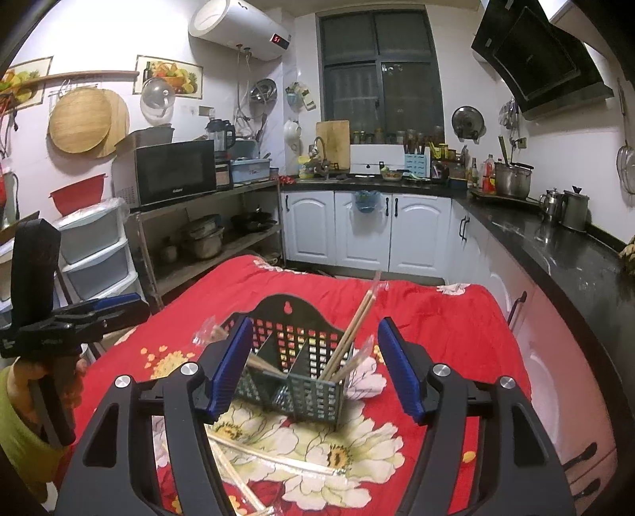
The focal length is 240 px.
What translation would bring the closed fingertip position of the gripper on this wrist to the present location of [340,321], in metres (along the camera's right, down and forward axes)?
(0.050, 0.087, 0.353)

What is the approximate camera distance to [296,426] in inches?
10.63

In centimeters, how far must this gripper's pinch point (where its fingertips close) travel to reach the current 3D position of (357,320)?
14.3

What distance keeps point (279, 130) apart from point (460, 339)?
6.838ft

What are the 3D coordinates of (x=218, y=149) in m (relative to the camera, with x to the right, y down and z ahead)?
(-0.576, -0.654, 1.255)

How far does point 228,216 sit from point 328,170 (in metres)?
0.945

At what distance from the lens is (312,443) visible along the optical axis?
0.243 meters

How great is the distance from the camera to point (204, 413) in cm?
5.9

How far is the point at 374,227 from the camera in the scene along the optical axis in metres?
1.667

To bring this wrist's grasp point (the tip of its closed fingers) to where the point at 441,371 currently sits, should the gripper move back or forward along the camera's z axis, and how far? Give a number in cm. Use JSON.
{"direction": "back", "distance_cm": 5.8}

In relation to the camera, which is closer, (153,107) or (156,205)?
(156,205)

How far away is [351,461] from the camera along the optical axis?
21.7 centimetres

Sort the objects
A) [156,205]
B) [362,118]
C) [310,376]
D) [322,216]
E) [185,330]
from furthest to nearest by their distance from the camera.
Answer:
[362,118]
[322,216]
[156,205]
[185,330]
[310,376]

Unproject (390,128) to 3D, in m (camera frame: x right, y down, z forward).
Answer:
(0.685, -1.207, 1.915)

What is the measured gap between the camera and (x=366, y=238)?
5.671ft

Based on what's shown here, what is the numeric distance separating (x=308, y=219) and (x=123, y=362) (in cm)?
161.0

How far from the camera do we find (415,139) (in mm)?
1802

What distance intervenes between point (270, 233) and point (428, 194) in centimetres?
113.8

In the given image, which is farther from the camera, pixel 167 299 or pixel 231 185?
pixel 231 185

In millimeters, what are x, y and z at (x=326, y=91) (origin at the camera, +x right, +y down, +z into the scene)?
(109, -1691, 2010)

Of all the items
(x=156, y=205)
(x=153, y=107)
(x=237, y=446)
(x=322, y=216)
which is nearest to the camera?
(x=237, y=446)

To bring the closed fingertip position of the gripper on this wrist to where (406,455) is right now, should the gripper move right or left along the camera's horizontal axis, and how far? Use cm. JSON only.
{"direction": "right", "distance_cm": 10.9}

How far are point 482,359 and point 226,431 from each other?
1.380ft

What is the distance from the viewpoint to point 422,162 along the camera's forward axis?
1.805m

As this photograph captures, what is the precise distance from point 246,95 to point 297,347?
2.152 metres

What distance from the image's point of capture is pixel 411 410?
0.215 ft

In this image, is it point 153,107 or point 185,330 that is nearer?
point 185,330
